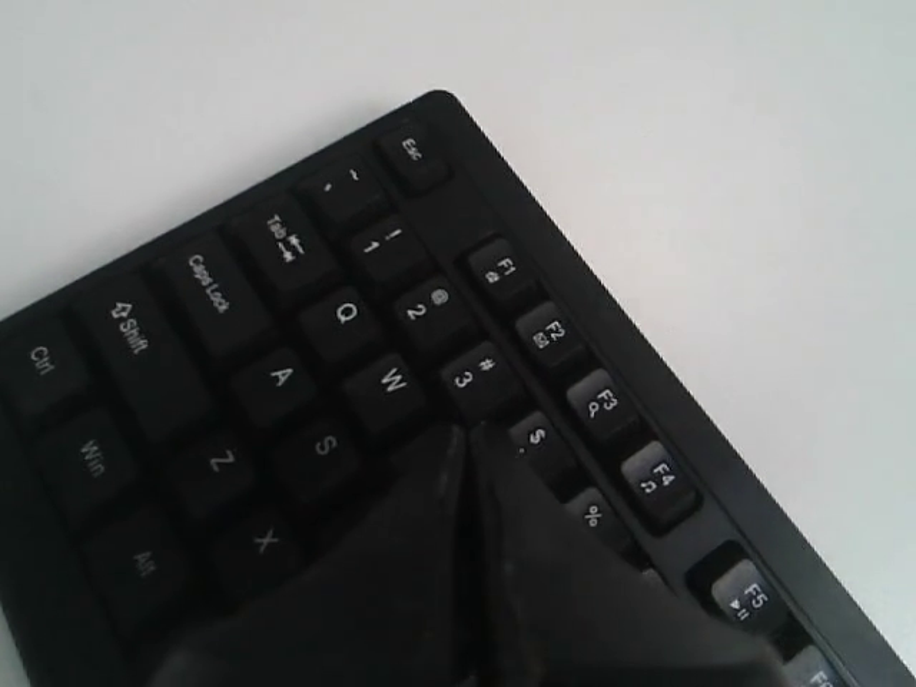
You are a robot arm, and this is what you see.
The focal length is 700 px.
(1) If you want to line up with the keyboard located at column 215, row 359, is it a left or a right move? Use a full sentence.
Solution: Relative to my fingers, the keyboard located at column 215, row 359 is on my left.
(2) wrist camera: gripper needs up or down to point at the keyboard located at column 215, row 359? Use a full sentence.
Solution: To point right at the keyboard located at column 215, row 359, the image-frame shift for the gripper is up.
